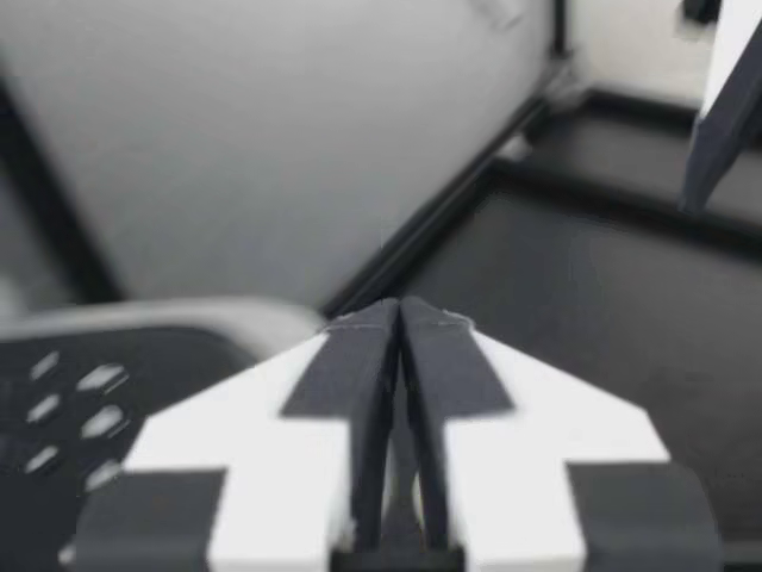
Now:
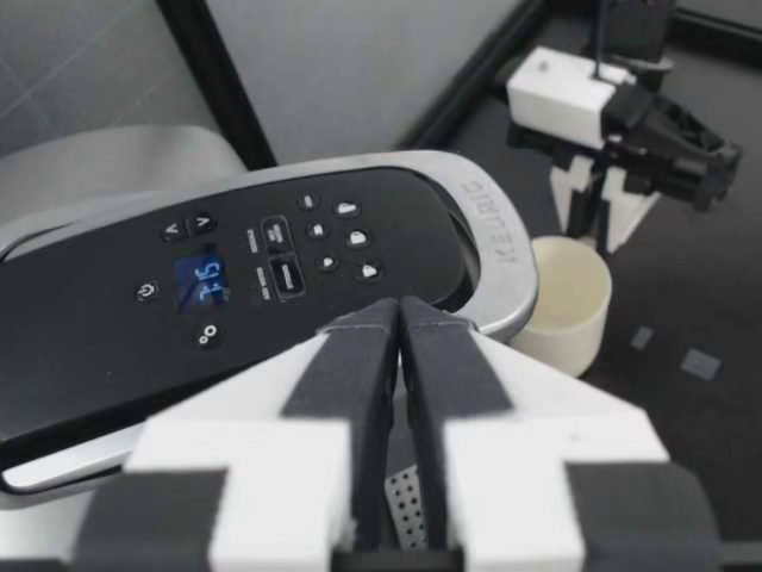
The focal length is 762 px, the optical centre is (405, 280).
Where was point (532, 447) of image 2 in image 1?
on the gripper
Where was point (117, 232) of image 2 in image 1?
out of view
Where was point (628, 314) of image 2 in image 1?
hidden
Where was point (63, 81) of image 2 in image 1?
out of view
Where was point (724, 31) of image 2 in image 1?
[667, 205]
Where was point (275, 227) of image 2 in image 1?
out of view
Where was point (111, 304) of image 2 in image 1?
out of view
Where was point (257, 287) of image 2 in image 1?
out of view
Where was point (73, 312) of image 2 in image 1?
out of view
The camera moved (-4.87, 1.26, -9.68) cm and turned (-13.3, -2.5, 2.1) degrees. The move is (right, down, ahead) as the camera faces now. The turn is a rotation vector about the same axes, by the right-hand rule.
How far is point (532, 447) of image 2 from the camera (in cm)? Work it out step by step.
Match in image 1: it moves with the camera, so can't triangulate
Estimated depth ~ 6.4 cm
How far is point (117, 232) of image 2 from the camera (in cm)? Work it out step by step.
Match in image 1: out of view, so can't triangulate
Estimated depth ~ 28.9 cm
